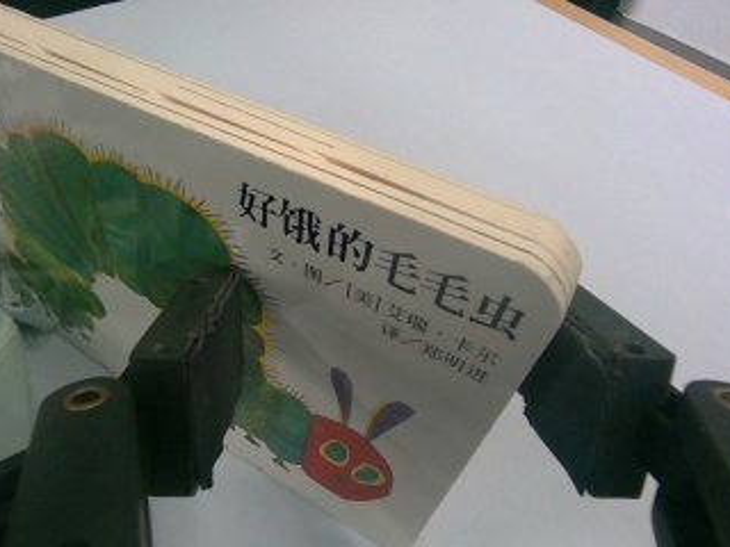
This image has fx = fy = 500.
### Estimate the camera's range to point (578,438).
79 mm

### Estimate the camera's range to point (245,297).
96 mm

### Estimate the camera's range to point (176,413).
69 mm

### Estimate the camera's range to point (448,388).
85 mm

### Estimate the camera's range to point (58,381).
185 mm

### Estimate the camera's range to point (573,513).
169 mm

### Along the viewing direction, how far away is point (94,333)?
173 mm

